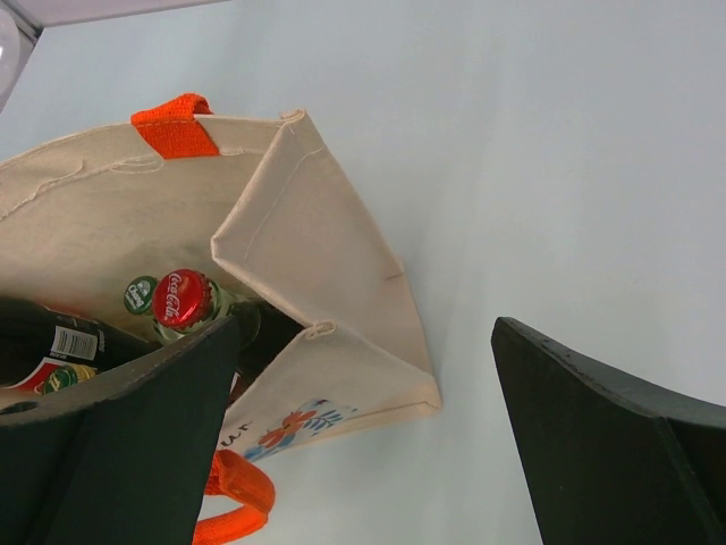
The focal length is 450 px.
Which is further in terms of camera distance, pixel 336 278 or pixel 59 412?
pixel 336 278

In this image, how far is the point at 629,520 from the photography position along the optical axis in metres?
0.074

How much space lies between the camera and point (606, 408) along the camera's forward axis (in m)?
0.079

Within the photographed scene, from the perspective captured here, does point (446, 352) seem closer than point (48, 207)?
No

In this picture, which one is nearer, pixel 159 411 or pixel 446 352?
pixel 159 411

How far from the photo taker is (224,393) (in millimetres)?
136

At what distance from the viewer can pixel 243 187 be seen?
0.271 m

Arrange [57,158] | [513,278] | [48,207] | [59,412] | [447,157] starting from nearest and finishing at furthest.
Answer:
[59,412] < [57,158] < [48,207] < [513,278] < [447,157]

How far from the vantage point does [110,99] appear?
65.0cm

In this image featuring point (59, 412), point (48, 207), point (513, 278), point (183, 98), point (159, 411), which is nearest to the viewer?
point (59, 412)

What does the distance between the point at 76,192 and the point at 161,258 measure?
9.1 cm

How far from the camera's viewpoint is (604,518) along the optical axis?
3.18 inches

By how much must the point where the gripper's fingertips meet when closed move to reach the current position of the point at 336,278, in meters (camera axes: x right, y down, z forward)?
(-0.020, -0.015, 0.142)

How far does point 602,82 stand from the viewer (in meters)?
0.444

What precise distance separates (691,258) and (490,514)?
264 mm

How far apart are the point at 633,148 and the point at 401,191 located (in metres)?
0.222

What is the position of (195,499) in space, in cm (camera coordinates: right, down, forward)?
(-4.5, 5.8, 11.4)

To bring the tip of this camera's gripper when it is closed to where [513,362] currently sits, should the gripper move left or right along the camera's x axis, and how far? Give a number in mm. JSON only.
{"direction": "right", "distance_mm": 44}

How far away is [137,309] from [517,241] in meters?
0.316

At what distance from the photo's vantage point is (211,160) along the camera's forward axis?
0.807 ft

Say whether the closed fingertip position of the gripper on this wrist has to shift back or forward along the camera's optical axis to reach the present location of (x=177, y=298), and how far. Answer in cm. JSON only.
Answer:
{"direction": "forward", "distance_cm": 4.1}

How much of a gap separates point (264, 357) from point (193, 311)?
6.9cm

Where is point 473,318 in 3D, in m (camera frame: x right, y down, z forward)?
(0.093, 0.038, 0.392)

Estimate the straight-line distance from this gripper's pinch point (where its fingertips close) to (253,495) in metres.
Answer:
0.099

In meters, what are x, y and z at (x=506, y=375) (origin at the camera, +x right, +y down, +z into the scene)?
(0.043, 0.031, 0.136)

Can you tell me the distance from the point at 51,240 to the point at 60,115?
51.1 centimetres

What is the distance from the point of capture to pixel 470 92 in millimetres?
482
